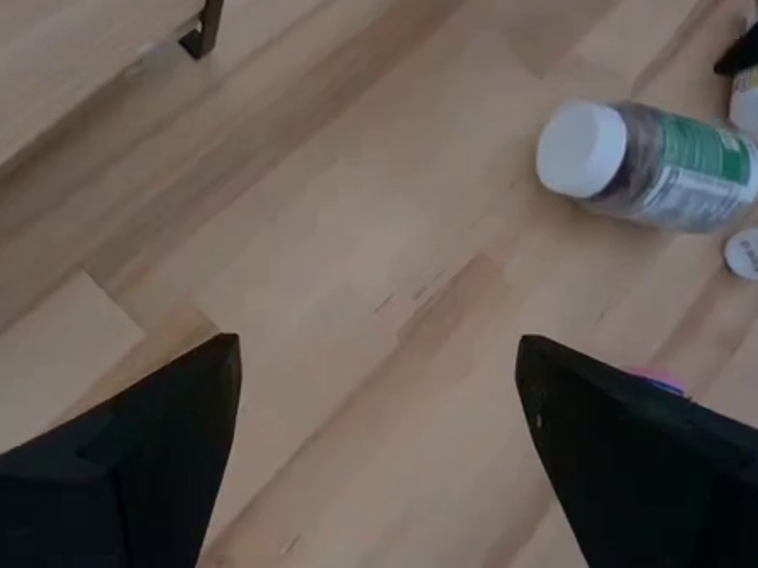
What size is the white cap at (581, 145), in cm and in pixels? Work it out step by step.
Real span ≈ 5.0 cm
Endpoints: (569, 195), (592, 103)
Apparent span = √((592 − 569)² + (195 − 103)²) = 95 px
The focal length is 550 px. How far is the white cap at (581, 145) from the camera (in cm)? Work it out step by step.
Depth = focal length × real span ÷ apparent span = 550 × 5.0 ÷ 95 = 28.9 cm
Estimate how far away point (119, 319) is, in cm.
25.4
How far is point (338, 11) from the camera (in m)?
0.299
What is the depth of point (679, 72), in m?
0.377
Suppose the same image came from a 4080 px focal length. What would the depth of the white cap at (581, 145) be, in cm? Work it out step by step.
Depth = focal length × real span ÷ apparent span = 4080 × 5.0 ÷ 95 = 214.7 cm
